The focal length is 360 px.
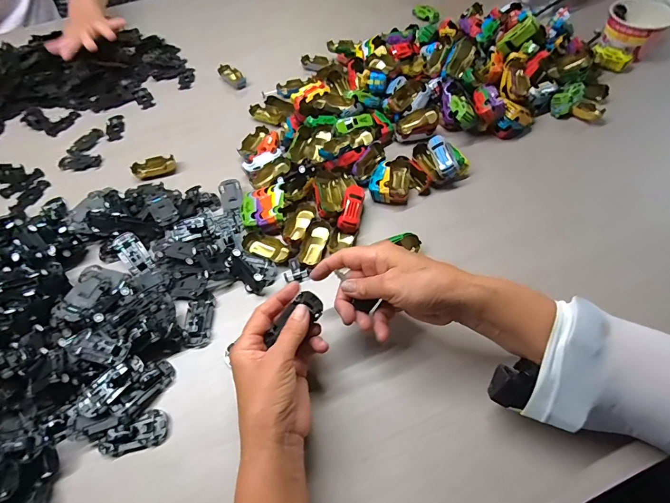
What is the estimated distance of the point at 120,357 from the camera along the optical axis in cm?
37.6

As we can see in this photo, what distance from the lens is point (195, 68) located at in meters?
0.71

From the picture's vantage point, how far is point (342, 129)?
54.9 centimetres

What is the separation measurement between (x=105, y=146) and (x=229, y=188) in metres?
0.26

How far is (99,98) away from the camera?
66.8 cm

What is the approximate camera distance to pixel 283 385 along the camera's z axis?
0.29 metres

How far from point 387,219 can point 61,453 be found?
1.437 ft

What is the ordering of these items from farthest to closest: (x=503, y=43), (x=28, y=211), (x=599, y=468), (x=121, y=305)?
1. (x=503, y=43)
2. (x=28, y=211)
3. (x=121, y=305)
4. (x=599, y=468)

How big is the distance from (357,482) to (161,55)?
2.684 ft

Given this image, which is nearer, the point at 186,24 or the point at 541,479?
the point at 541,479

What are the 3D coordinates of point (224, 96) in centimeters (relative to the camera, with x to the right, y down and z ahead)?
(-20.2, -28.5, 66.1)

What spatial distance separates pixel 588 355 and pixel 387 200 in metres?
0.29

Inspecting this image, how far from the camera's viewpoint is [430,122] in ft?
1.80

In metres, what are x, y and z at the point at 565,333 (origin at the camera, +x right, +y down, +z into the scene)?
(0.188, 0.067, 0.294)

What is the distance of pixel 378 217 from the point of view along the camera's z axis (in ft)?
1.62

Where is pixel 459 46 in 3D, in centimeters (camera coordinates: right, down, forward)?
(19.8, -32.6, 57.4)

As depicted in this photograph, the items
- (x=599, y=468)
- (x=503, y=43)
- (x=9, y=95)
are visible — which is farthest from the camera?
(x=9, y=95)

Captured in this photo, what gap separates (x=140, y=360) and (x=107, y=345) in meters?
0.04

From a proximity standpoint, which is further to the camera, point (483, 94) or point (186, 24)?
point (186, 24)

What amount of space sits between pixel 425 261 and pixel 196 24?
31.39 inches

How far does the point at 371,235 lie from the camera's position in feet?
1.59

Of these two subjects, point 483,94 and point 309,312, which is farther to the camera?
point 483,94

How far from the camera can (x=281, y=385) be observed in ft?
0.95
